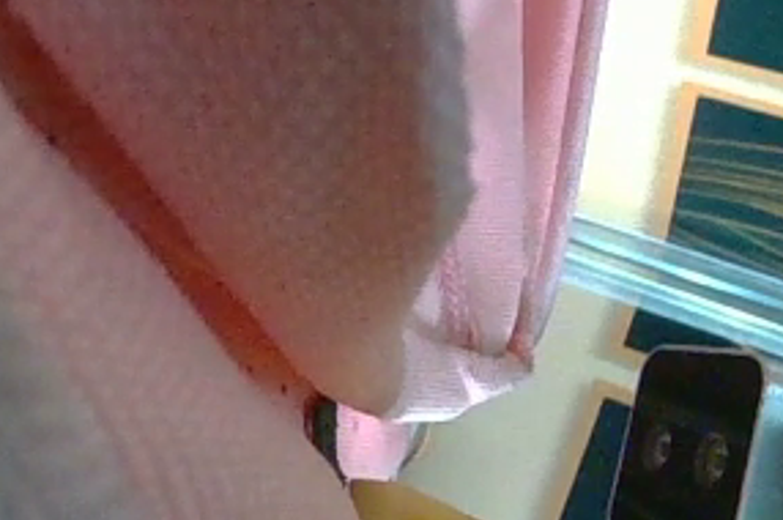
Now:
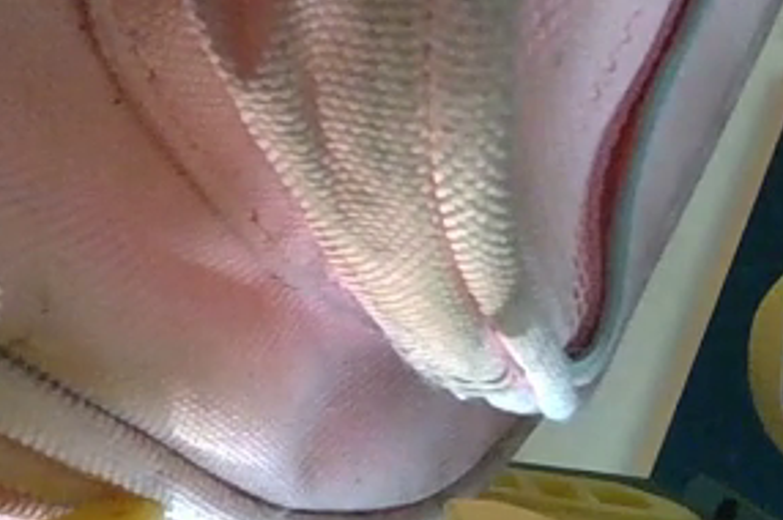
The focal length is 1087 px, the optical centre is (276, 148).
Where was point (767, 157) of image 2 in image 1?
[580, 458]
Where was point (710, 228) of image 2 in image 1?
out of view
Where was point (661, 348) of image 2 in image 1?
out of view
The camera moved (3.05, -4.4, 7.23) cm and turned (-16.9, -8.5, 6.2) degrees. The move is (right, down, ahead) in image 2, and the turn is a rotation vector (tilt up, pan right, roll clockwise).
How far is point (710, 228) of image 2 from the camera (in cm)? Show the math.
In image 1: out of view, so can't triangulate
Estimated depth: about 72.2 cm
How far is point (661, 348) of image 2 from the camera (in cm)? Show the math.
In image 1: out of view, so can't triangulate
Estimated depth: about 71.8 cm
